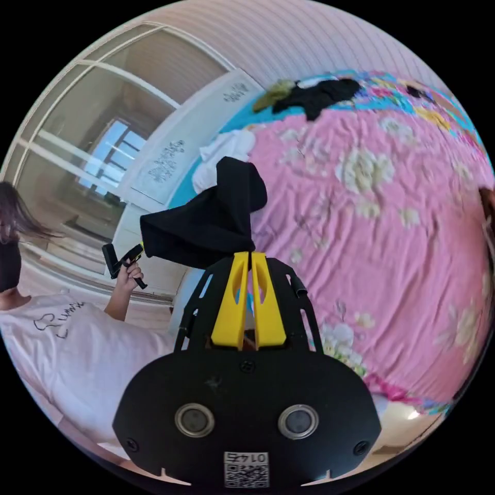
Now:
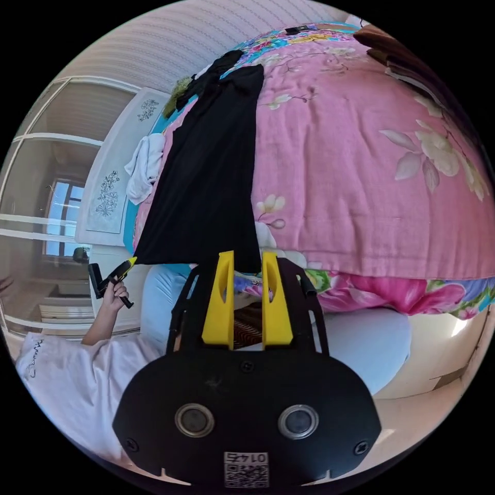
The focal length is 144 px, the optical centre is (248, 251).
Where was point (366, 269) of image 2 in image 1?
[386, 380]
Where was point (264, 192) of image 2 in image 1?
[365, 308]
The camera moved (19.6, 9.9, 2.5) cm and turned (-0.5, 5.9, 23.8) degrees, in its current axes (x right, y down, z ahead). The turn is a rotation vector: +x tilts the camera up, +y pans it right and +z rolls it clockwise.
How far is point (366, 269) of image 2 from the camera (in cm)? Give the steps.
Match in image 1: (386, 380)
Lens distortion: too large to triangulate
Depth ≈ 12.7 cm
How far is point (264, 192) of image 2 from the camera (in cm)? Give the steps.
Match in image 1: (365, 308)
Lens distortion: too large to triangulate
Depth ≈ 20.1 cm
